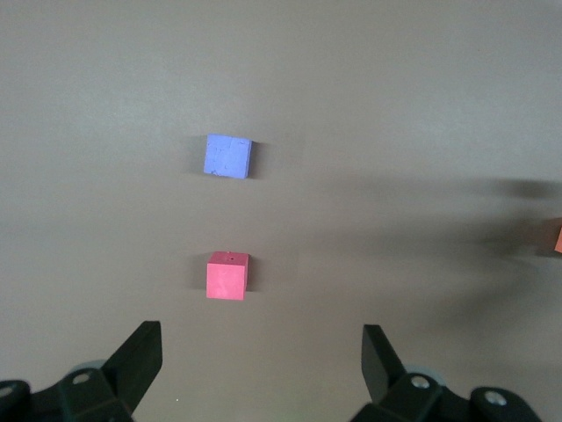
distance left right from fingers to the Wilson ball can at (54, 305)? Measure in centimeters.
not in the image
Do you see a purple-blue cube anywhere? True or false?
true
